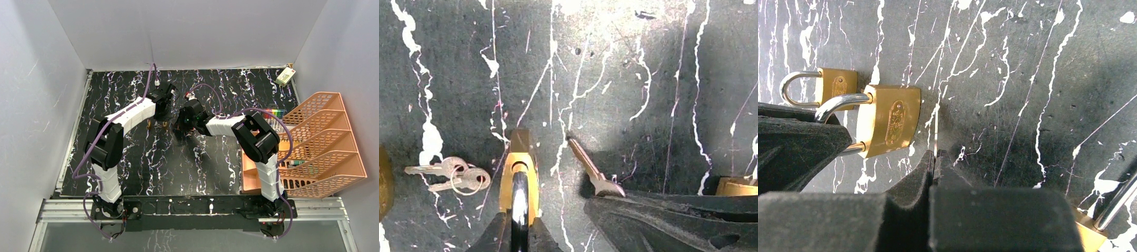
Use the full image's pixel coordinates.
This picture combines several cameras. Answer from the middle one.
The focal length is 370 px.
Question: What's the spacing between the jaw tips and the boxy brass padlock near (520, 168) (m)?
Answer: 0.021 m

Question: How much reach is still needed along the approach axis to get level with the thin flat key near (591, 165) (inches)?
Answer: 1.7 in

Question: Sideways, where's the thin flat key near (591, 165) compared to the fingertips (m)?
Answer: right by 0.036 m

